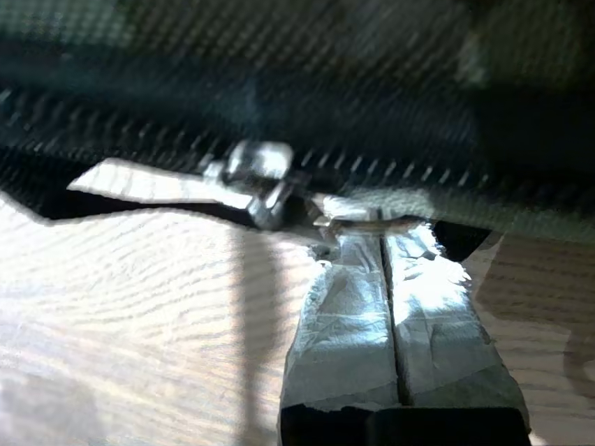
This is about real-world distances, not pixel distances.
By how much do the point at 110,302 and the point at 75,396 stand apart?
0.09m

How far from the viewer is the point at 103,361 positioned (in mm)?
319

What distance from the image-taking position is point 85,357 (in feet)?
1.06

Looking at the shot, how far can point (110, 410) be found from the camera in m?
0.33

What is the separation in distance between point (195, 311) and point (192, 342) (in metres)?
0.02

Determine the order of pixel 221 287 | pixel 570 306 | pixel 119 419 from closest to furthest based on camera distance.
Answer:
pixel 570 306, pixel 221 287, pixel 119 419

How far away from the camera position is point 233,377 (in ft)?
0.91

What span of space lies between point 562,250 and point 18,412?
40.4cm

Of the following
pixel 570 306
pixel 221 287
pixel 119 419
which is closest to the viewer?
pixel 570 306

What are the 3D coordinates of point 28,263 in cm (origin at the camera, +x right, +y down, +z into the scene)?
(-18.1, 2.7, 32.1)

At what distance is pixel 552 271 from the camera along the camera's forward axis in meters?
0.19

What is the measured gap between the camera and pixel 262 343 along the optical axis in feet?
0.86

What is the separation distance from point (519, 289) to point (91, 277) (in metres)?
0.25

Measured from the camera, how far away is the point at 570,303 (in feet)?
0.62

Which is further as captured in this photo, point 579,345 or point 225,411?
point 225,411

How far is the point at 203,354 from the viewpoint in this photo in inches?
11.08

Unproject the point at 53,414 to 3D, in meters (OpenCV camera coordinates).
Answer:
(-0.183, 0.145, 0.357)

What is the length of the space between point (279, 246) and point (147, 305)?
0.344 feet

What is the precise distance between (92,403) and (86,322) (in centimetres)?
6.6

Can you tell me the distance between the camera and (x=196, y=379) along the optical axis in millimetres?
290

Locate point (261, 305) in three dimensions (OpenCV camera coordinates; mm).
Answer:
(-20, 46, 255)

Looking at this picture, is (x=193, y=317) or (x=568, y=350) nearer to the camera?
(x=568, y=350)
